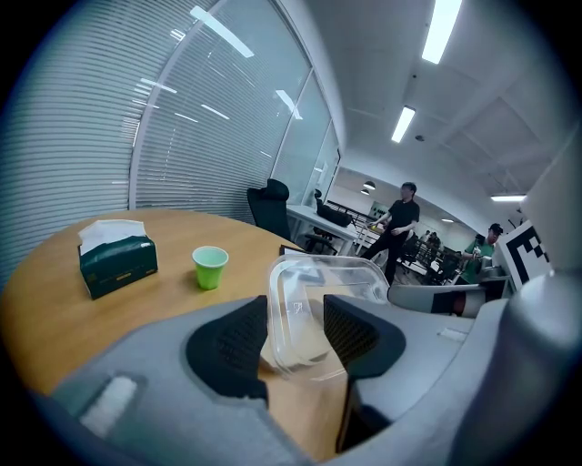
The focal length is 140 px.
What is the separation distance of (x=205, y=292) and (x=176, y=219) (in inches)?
16.67

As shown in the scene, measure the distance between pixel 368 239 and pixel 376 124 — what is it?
10.038ft

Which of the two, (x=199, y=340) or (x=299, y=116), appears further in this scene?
(x=299, y=116)

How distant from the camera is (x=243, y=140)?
2.823ft

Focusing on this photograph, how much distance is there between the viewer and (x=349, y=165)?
145.88 inches

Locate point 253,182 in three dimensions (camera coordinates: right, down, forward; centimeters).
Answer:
(-34.3, -42.2, 115.5)

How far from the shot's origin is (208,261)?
279mm

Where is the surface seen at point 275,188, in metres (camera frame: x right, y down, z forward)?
(-0.143, -0.347, 1.122)

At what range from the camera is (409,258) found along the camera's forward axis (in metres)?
3.357

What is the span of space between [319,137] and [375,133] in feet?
7.303

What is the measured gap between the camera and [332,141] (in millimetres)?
2550

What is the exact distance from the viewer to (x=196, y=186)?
2.366 feet

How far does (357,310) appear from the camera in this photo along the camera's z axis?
65mm

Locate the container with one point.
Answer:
[314, 278]

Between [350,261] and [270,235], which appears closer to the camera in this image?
[350,261]

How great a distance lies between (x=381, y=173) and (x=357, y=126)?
1473 mm

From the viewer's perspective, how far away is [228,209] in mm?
1037

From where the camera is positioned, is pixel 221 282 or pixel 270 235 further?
pixel 270 235
